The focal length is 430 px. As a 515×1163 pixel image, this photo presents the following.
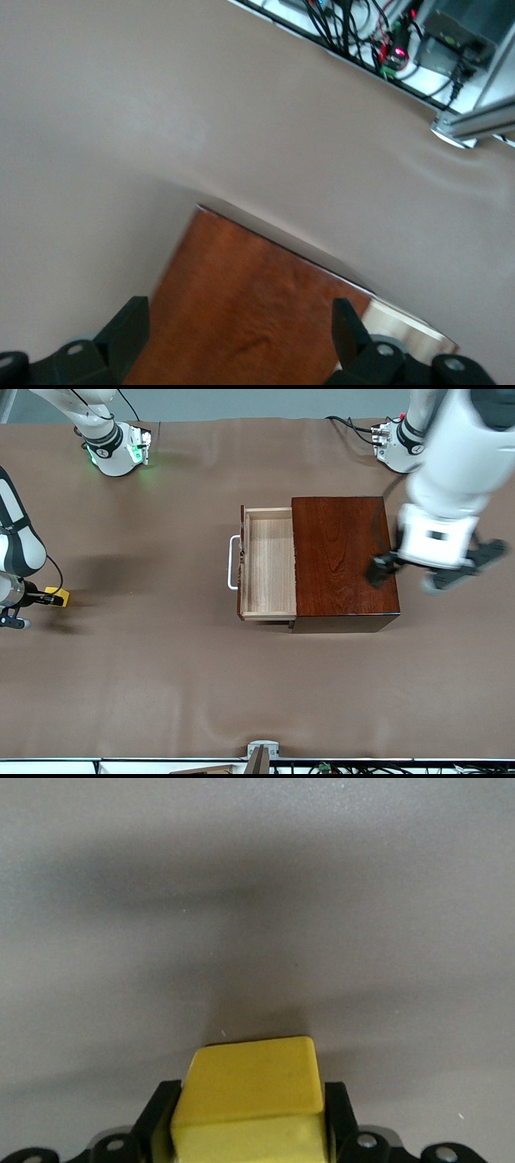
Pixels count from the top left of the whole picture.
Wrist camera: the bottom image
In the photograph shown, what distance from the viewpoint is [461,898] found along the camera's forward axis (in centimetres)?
15.5

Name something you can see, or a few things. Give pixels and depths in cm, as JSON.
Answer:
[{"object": "block", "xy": [252, 1116], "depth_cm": 14.0}]

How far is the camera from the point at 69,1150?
0.203 metres

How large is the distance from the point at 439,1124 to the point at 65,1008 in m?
0.167

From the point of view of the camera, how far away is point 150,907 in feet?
0.536

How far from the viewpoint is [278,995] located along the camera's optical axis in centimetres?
17.4

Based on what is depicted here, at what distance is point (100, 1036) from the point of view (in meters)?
0.183

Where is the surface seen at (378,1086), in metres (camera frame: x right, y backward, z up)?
(0.051, -0.184, -0.049)

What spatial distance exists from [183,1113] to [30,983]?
0.084 metres

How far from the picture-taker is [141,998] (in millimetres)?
176

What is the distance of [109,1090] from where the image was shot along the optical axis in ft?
0.628

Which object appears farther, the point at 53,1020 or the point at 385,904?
the point at 53,1020

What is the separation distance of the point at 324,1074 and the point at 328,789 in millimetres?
115

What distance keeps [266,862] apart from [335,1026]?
7.1cm

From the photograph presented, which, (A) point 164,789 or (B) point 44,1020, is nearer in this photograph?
(A) point 164,789

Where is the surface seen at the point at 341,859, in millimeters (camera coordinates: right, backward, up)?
(31, -153, 40)

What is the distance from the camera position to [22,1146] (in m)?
0.206

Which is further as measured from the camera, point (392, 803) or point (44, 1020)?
point (44, 1020)
